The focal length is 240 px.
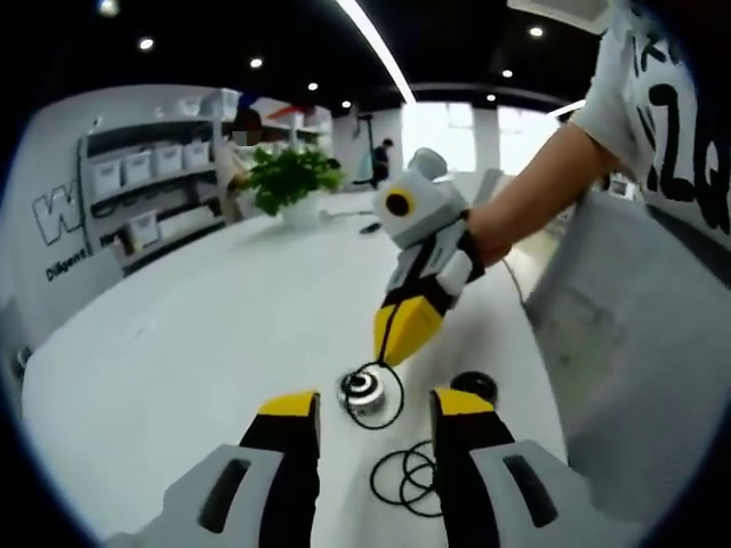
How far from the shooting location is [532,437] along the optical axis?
5.06 inches

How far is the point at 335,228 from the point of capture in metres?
0.762

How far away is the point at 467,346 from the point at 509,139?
4896mm

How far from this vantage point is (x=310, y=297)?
1.187 feet

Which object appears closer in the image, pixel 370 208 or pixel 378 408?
pixel 378 408

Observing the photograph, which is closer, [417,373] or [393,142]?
[417,373]

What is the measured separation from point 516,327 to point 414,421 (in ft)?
0.584

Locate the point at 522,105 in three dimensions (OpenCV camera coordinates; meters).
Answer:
(2.877, -3.340, 3.029)

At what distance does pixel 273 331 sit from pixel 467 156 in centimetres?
482.5

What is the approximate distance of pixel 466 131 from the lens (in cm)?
375.4

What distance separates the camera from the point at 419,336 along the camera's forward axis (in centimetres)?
15.6

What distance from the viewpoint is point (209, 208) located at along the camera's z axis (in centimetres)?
214.4

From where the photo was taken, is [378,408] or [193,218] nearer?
[378,408]

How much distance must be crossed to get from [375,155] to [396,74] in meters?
2.272

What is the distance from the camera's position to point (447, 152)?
159.92 inches

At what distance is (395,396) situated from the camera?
19.1 centimetres

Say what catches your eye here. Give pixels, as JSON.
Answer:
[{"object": "thin black rubber ring", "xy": [401, 402]}]

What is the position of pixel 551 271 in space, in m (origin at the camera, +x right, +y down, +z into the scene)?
(0.244, -0.013, 0.264)
